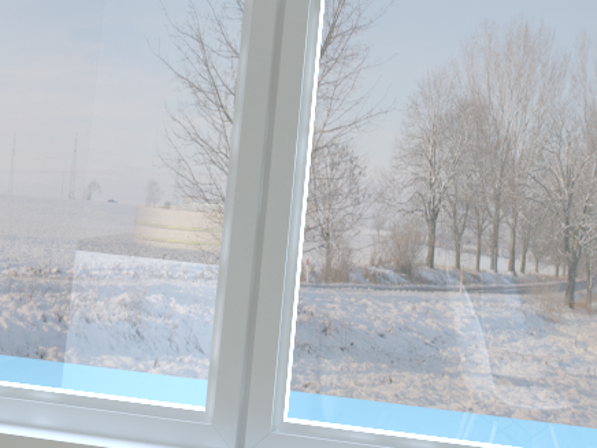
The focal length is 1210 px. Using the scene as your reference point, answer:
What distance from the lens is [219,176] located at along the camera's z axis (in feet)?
10.7

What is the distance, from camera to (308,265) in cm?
323

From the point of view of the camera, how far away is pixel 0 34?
336 centimetres

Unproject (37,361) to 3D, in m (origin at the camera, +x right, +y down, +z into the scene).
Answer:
(-0.70, 0.36, 3.37)

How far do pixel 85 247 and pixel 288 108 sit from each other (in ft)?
2.21

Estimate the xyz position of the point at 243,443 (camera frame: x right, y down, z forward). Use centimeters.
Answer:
(-14, 57, 330)

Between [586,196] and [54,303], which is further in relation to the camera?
[54,303]

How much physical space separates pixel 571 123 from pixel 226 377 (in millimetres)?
1108

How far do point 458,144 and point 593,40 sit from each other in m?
0.44

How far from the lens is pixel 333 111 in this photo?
10.5ft

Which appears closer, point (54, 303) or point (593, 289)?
point (593, 289)

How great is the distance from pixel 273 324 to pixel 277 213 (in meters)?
0.29

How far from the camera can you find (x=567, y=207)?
10.2 ft

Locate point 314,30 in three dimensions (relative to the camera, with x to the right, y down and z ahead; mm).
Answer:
(42, -511, 3189)

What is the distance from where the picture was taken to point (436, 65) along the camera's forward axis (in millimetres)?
3150

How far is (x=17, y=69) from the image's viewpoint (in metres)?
3.36

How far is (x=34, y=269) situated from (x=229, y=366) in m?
0.60

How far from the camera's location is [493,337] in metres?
3.15

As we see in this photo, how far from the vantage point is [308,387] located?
3239 millimetres

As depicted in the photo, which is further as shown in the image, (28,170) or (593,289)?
(28,170)

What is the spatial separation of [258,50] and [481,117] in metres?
0.61
